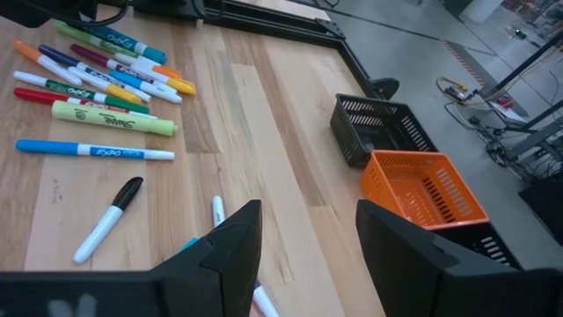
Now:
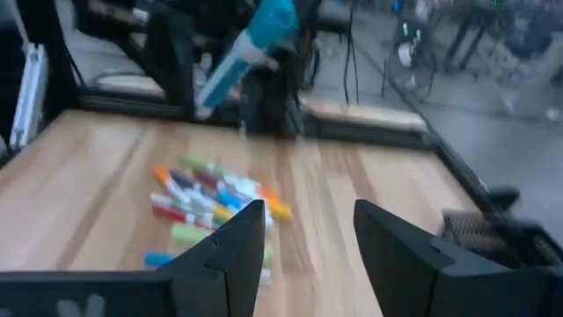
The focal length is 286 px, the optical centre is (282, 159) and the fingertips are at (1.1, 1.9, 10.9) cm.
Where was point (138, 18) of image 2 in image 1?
out of view
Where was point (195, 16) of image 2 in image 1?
out of view
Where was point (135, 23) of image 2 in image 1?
out of view
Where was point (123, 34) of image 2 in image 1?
out of view
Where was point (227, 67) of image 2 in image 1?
out of view
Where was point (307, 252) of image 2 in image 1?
[211, 133]
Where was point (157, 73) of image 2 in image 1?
out of view
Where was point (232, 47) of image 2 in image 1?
out of view
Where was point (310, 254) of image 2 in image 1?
[214, 135]
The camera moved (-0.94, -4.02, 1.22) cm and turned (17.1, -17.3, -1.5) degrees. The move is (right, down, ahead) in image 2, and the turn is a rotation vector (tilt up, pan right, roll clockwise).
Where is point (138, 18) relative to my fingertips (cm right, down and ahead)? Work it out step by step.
In image 1: out of view, so can't triangulate
Depth ≈ 22.5 cm
Right of the camera ≈ -11.5 cm
Down from the camera ≈ -11.3 cm
Offset = (right, down, depth) − fingertips = (-11.5, -11.3, 22.5) − (1.1, 1.9, 10.9) = (-12.6, -13.2, 11.6) cm
Between the fingers? no
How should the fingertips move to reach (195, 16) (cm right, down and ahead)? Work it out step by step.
In image 1: out of view, so can't triangulate
Depth ≈ 23.9 cm
Right of the camera ≈ -7.3 cm
Down from the camera ≈ -12.1 cm
Offset = (right, down, depth) − fingertips = (-7.3, -12.1, 23.9) − (1.1, 1.9, 10.9) = (-8.4, -14.0, 13.0) cm
Between the fingers? no
